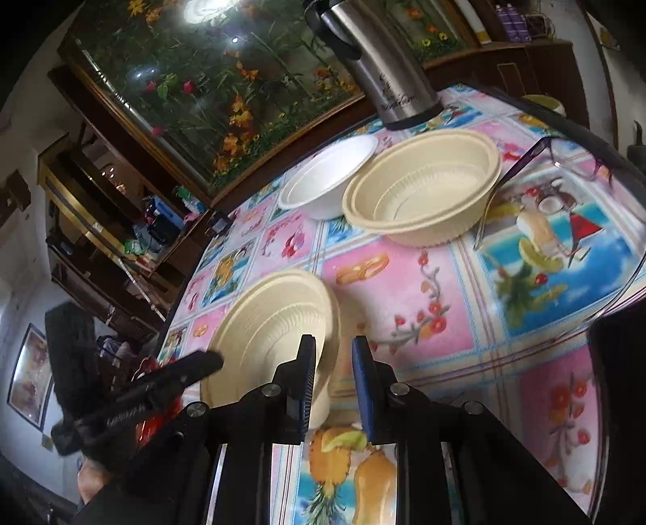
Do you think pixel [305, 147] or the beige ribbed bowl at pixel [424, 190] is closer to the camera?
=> Looks like the beige ribbed bowl at pixel [424, 190].
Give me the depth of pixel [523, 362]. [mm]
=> The depth is 100 millimetres.
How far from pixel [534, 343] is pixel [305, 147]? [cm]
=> Estimated: 128.8 centimetres.
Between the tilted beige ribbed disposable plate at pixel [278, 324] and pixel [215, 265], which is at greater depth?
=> I'd go with pixel [215, 265].
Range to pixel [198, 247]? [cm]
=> About 150.3 centimetres.
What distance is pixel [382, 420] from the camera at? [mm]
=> Depth: 67 millimetres.
